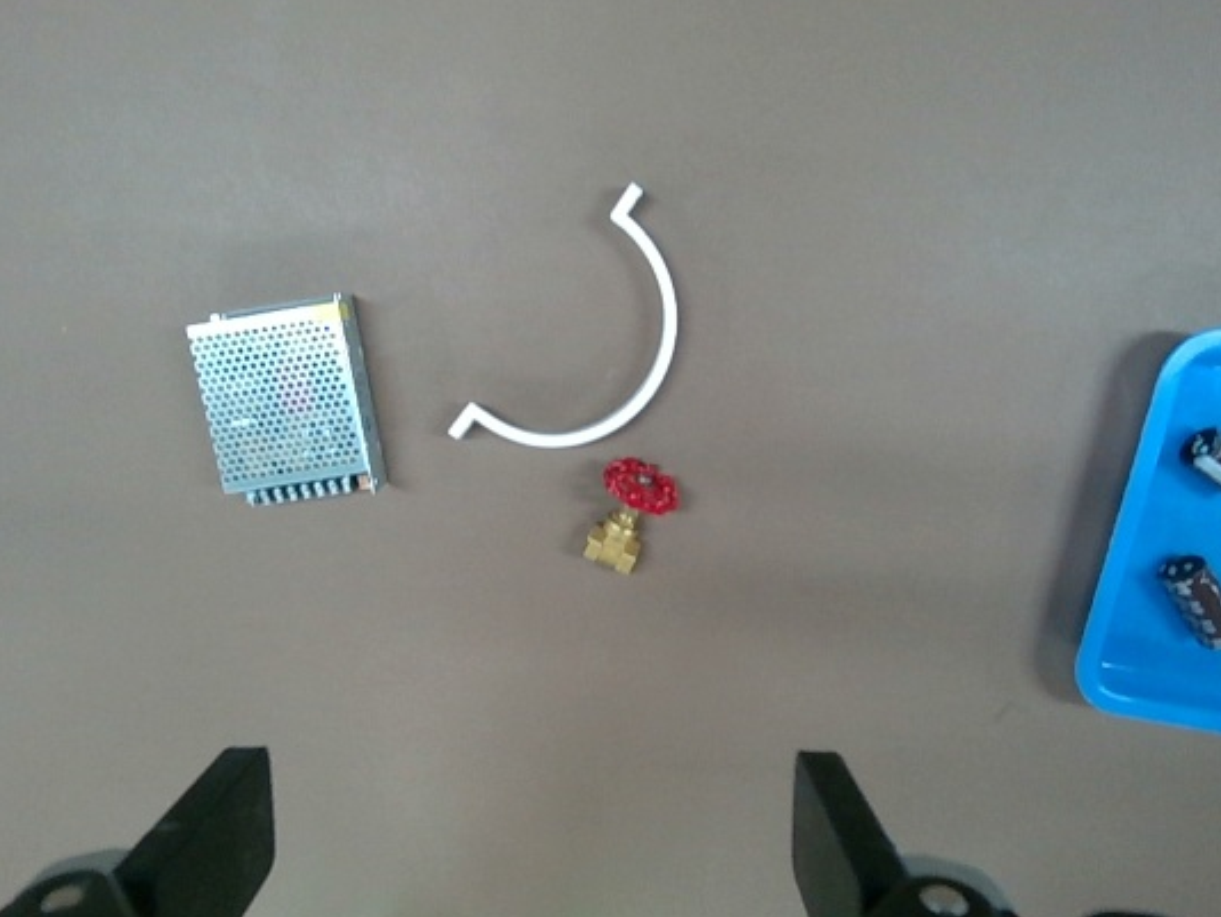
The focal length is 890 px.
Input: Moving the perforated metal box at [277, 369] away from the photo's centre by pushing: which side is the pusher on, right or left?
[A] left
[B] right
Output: B
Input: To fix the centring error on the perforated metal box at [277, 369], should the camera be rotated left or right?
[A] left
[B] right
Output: A
